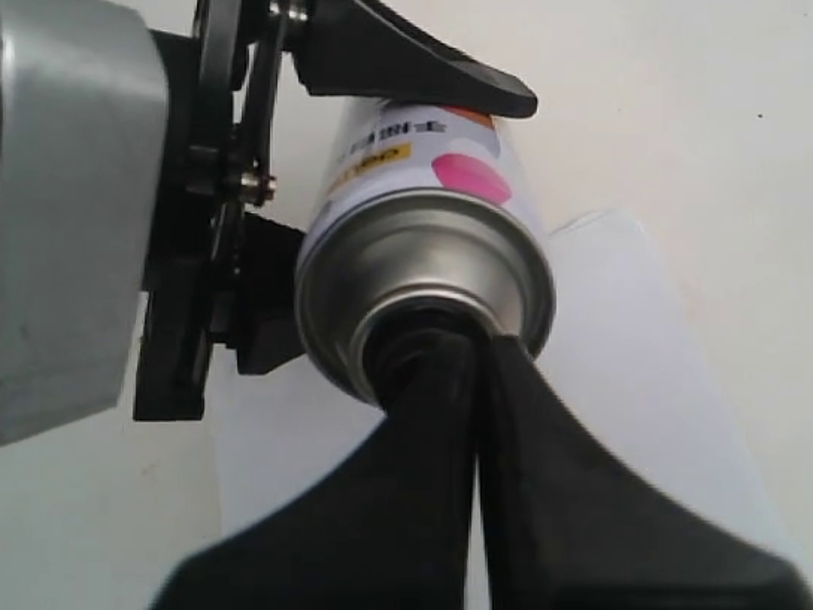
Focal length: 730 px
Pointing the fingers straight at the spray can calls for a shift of 1.0 centimetres left and 2.1 centimetres up.
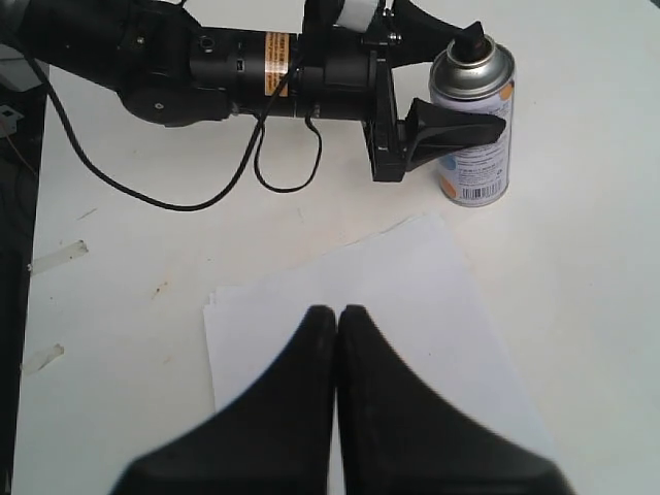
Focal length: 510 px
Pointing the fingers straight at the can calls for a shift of 10.0 centimetres right and 4.4 centimetres up.
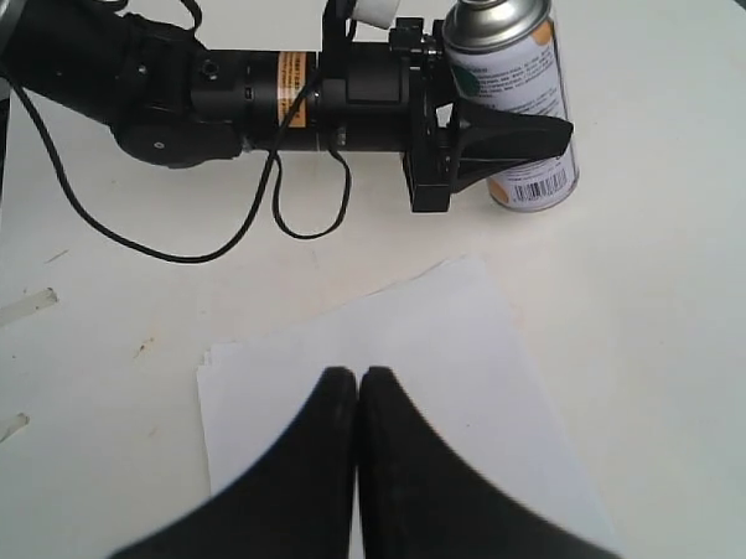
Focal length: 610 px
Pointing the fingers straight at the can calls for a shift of 7.9 centimetres right and 7.3 centimetres up.
